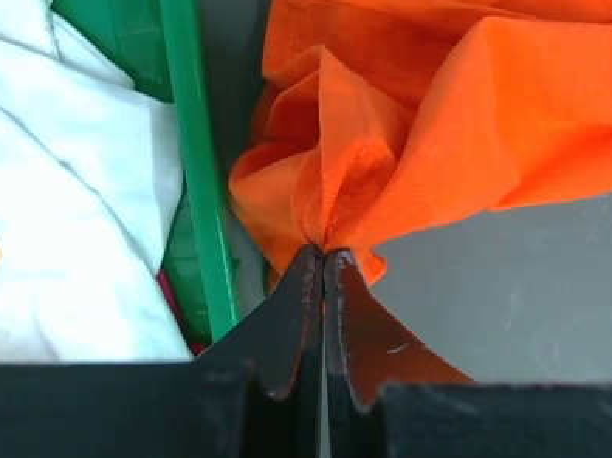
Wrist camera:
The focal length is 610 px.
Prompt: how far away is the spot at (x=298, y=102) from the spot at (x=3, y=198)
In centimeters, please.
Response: 13.1

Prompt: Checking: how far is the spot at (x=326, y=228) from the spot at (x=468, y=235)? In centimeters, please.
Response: 17.5

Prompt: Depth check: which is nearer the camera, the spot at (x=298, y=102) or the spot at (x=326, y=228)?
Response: spot at (x=326, y=228)

